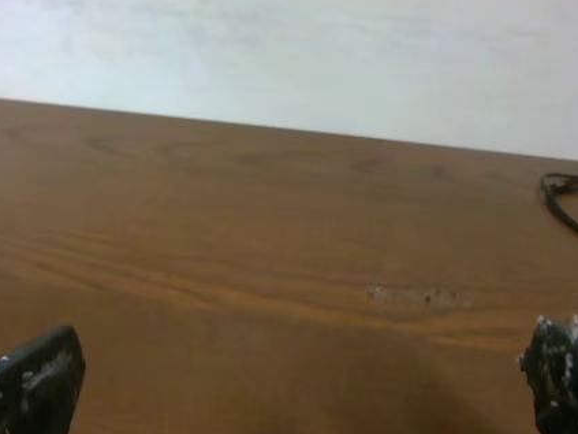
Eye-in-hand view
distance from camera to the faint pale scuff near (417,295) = 35.0 centimetres
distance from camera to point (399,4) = 51.7 centimetres
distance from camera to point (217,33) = 56.6 centimetres
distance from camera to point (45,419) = 8.2 centimetres
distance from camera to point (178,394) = 27.0 centimetres
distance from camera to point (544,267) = 38.5 centimetres
